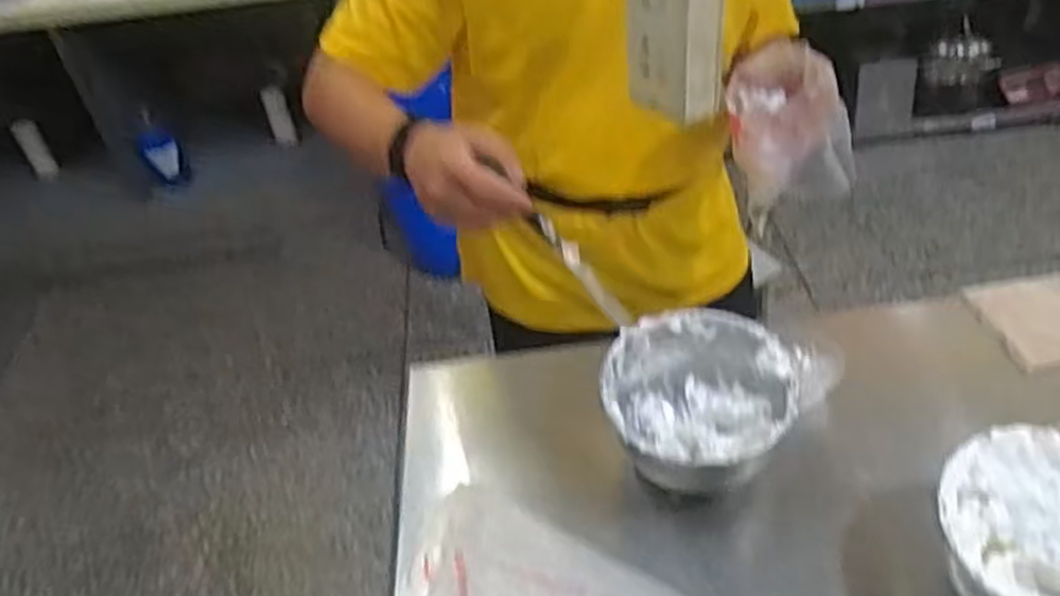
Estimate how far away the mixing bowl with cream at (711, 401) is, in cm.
94.1
